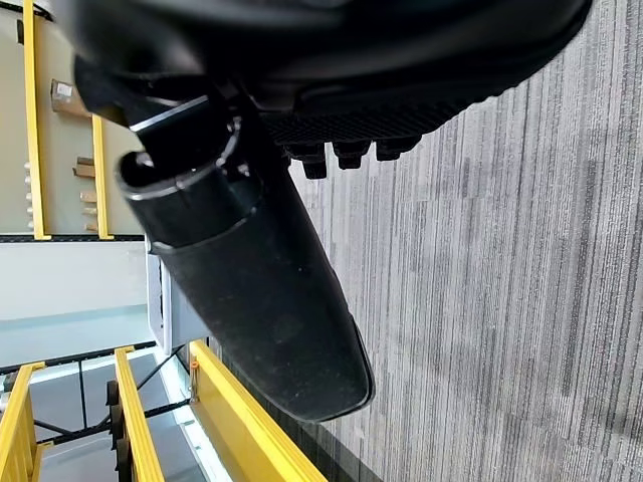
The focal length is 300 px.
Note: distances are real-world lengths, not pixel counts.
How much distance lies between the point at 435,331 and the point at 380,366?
23.8 cm

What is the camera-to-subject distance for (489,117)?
643 mm

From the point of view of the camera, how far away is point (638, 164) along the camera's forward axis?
458 mm

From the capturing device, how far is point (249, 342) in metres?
0.065

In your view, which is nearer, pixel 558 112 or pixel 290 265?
pixel 290 265

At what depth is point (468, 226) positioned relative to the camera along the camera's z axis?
68.3 centimetres

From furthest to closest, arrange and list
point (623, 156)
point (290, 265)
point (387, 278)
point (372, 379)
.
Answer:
point (387, 278)
point (623, 156)
point (372, 379)
point (290, 265)

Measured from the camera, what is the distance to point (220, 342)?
0.068 meters

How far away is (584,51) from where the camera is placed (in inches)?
19.96

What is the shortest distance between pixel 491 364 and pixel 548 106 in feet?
1.692

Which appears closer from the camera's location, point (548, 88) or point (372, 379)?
point (372, 379)

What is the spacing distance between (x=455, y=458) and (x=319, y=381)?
0.854m

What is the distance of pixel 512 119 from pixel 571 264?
0.299 metres

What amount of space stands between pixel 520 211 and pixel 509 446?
478 millimetres

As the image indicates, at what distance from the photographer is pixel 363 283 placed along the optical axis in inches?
38.36

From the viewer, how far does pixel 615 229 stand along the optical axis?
0.483 metres

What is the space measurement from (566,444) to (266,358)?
72.7 centimetres

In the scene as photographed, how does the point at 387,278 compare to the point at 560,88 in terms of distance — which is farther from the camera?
the point at 387,278

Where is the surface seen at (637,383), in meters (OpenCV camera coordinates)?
(0.491, 0.207, 0.462)

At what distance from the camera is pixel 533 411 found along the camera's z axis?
581 mm

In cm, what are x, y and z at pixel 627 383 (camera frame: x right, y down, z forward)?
(48.5, 21.0, 47.2)

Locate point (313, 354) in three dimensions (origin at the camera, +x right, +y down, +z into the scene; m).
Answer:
(-0.002, 0.023, 0.067)

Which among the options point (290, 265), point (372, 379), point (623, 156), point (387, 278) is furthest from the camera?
point (387, 278)
